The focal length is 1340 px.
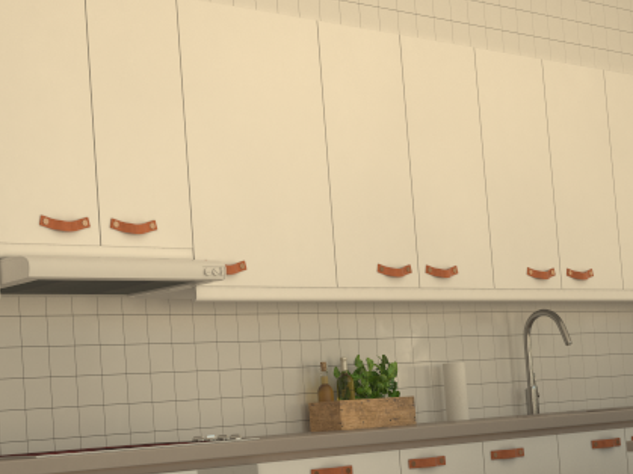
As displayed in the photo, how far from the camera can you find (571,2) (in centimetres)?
566

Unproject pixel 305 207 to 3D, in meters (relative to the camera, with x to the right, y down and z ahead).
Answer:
(-0.04, -0.10, 4.47)

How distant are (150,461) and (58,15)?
1.33 metres

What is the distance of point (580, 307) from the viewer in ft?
19.6

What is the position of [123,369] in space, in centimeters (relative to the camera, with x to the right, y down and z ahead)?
(-62, 43, 428)

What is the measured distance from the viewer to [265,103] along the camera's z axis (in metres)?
4.42

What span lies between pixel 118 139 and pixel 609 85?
8.28 ft

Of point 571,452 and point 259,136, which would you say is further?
point 571,452

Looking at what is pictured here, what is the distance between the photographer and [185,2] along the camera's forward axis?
4.25 meters

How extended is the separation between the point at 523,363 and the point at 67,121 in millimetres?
2523

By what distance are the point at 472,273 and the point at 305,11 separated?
3.76 ft

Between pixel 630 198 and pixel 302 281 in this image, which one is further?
pixel 630 198

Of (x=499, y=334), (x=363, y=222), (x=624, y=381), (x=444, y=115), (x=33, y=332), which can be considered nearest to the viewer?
(x=33, y=332)

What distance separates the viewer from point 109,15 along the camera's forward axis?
4040 mm

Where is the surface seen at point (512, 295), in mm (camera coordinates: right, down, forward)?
(733, 222, 5134)

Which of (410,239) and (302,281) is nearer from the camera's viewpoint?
(302,281)

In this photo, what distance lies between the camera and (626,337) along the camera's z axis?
6155 millimetres

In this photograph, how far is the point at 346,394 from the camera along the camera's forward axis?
15.4 ft

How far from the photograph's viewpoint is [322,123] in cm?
458

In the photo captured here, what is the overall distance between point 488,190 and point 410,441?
1.19 meters

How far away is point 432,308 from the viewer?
5.32 meters

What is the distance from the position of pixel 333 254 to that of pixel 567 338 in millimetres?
1326

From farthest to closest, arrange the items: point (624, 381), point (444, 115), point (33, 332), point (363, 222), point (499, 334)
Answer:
point (624, 381) → point (499, 334) → point (444, 115) → point (363, 222) → point (33, 332)
